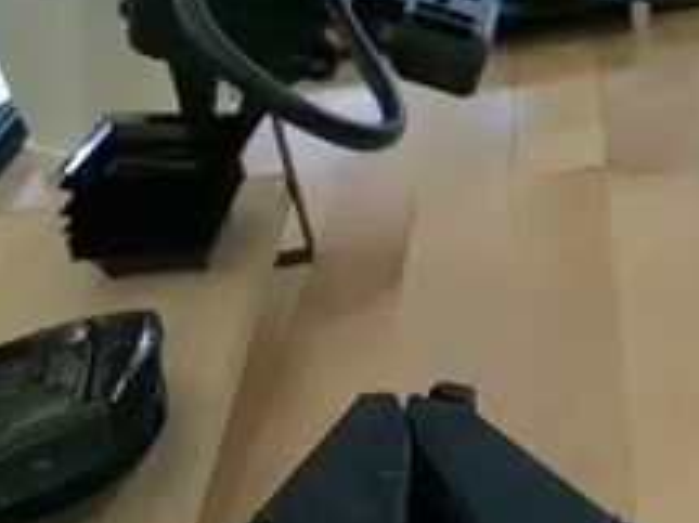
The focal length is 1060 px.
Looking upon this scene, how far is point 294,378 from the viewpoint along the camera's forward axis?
0.445 metres

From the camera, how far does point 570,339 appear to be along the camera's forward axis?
431 millimetres

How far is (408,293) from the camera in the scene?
0.482m

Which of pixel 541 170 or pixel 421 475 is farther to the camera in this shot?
pixel 541 170

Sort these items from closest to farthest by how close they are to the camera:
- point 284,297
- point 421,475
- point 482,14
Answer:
point 421,475 → point 482,14 → point 284,297

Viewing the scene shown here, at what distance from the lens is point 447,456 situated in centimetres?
9.0

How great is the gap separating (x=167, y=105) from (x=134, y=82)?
0.025 meters

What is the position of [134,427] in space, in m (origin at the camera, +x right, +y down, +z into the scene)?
(-0.067, 0.052, 0.328)

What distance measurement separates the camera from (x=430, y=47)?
0.404 metres

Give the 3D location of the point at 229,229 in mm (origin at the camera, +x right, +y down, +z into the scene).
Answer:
(-53, -14, 461)

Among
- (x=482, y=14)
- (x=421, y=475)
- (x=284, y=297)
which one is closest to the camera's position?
(x=421, y=475)

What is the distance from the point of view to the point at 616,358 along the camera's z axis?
0.413 metres

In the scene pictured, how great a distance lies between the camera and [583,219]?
19.84 inches

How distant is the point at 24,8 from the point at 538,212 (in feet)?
1.006

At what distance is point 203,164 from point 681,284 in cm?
20.5

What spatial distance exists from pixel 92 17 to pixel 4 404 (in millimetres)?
313

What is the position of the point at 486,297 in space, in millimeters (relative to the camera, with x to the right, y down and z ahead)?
(60, 16, 468)

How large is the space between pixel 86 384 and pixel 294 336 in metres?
0.153

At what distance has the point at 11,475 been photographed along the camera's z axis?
31.1 centimetres

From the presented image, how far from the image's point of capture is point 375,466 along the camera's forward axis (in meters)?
0.086

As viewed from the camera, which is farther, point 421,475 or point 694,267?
point 694,267

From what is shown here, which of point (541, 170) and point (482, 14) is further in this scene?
point (541, 170)

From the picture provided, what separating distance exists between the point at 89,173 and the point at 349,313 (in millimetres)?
132
